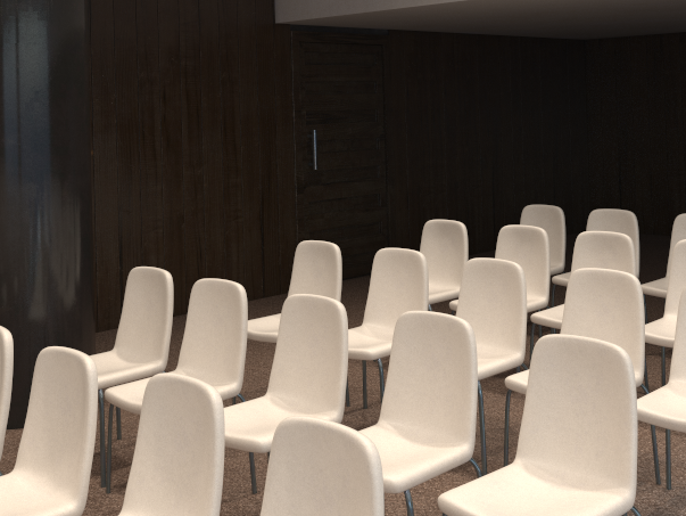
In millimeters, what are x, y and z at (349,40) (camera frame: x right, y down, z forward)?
(72, -2111, 9575)

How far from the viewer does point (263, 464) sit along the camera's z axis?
4.95 m

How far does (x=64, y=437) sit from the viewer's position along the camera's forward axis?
3.42 m

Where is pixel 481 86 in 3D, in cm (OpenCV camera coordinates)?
(158, -194, 1120)

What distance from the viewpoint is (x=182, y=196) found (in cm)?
828

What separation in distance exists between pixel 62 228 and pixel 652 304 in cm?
500

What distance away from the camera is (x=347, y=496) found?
2.54 m

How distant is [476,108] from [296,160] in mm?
2858

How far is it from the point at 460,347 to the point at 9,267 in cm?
278

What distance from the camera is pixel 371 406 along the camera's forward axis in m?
5.82

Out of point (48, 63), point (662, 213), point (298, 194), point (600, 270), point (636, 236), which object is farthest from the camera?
point (662, 213)

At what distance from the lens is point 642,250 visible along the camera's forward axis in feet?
37.1

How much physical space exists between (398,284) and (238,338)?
1.28 metres

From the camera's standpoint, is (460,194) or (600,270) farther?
(460,194)

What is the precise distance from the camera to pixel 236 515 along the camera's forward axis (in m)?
4.37

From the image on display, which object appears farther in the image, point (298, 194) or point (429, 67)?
point (429, 67)

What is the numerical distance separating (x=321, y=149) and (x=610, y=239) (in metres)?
4.03

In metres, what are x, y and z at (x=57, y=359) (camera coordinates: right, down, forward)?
(-0.96, 0.34, 3.43)

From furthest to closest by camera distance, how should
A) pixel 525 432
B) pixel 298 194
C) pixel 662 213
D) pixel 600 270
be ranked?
pixel 662 213, pixel 298 194, pixel 600 270, pixel 525 432

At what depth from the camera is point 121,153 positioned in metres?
7.80

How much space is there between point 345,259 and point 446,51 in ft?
8.63

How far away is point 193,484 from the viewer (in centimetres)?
299
